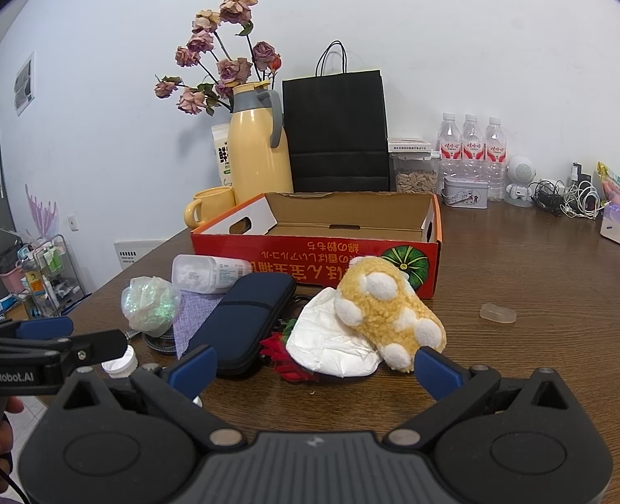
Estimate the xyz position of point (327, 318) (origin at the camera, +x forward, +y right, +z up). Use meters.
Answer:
(0.251, 0.014, -0.056)

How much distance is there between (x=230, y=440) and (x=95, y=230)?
163.5cm

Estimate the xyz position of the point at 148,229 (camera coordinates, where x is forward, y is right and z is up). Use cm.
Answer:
(115.4, -68.3, 10.6)

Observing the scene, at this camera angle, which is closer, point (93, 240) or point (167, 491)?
point (167, 491)

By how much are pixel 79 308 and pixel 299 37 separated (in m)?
0.850

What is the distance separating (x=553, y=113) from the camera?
57.6cm

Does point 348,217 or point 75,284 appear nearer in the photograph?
point 348,217

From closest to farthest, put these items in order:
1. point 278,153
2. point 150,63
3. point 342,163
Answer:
point 278,153
point 342,163
point 150,63

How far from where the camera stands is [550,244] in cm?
43.4

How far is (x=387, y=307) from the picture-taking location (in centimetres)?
21.9

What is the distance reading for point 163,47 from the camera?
81.5 cm

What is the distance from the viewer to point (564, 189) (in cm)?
59.1

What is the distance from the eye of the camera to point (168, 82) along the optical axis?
2.256 ft

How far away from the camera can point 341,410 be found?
208 millimetres

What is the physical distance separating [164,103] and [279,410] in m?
1.078

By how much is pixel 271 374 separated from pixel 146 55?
1.190 metres

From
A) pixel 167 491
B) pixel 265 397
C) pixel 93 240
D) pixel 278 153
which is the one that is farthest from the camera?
pixel 93 240

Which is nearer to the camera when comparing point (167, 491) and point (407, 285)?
point (167, 491)

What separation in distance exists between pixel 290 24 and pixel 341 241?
75.6cm

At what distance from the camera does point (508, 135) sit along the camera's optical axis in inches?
25.88

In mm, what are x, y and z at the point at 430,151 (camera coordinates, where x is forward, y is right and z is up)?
(615, 267, 227)

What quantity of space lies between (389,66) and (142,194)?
1.010 meters

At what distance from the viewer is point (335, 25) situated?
67.4 centimetres
